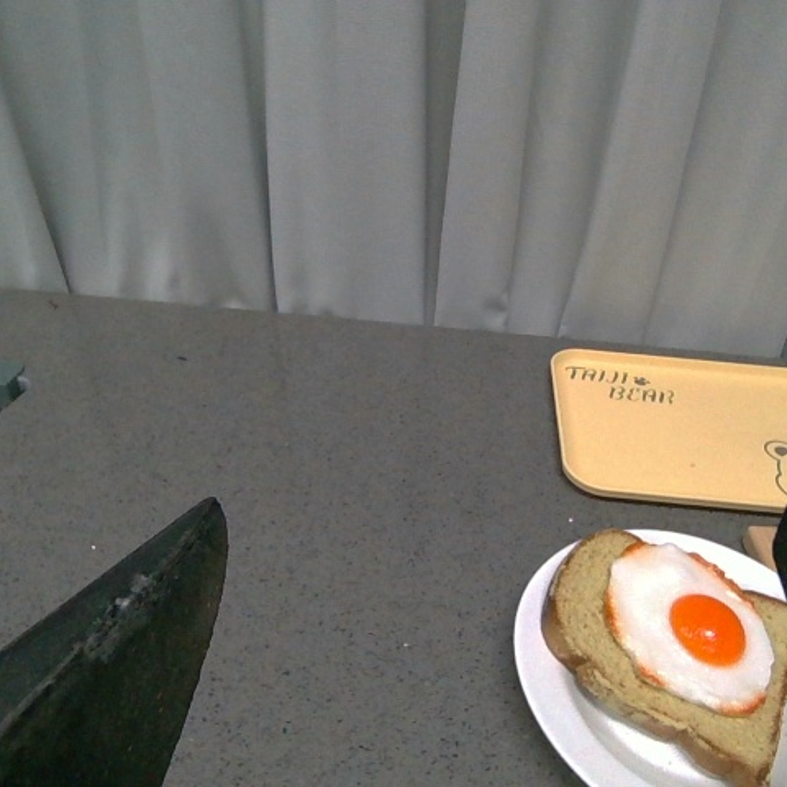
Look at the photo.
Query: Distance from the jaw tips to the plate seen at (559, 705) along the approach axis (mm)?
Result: 141 millimetres.
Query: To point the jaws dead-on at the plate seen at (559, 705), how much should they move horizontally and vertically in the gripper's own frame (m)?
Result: Right: 0.056 metres and down: 0.246 metres.
